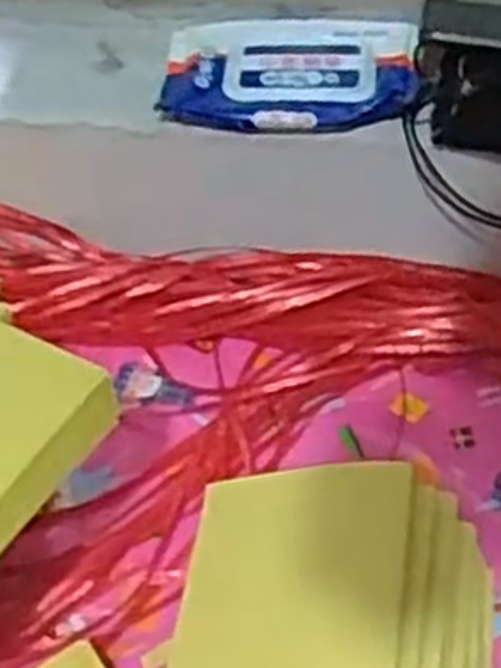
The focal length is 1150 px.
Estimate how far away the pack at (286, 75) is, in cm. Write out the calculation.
Edges: (162, 80), (418, 80)
Real size ≈ 17.3 cm
Apparent size = 418 - 162 = 256 px
Distance from the camera = focal length · real size / apparent size = 1150 · 17.3 / 256 = 77.7 cm
